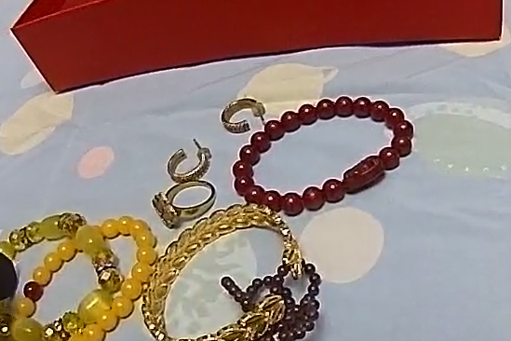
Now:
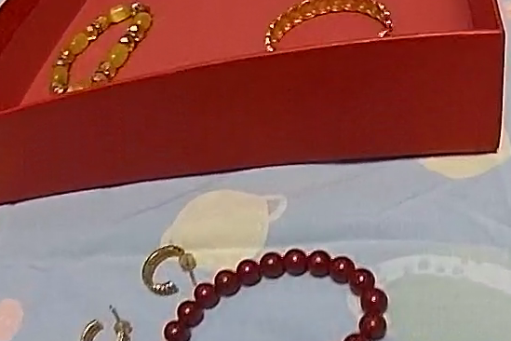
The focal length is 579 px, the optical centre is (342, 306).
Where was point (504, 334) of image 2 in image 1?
[503, 152]
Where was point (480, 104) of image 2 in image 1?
[485, 0]
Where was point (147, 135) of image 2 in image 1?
[228, 19]
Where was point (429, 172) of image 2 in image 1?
[446, 52]
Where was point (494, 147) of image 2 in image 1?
[497, 37]
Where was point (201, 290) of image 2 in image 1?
[270, 125]
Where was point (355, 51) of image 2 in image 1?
out of view
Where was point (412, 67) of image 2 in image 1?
out of view
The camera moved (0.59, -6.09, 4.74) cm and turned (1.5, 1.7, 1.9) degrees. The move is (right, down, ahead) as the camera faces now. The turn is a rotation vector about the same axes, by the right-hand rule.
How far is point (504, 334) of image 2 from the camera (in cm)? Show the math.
Same point in image 1: (503, 152)
Lens distortion: too large to triangulate
Depth by eye ≈ 15.7 cm
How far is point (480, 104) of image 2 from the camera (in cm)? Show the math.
Same point in image 1: (485, 0)
Lens distortion: too large to triangulate
Depth by eye ≈ 16.9 cm
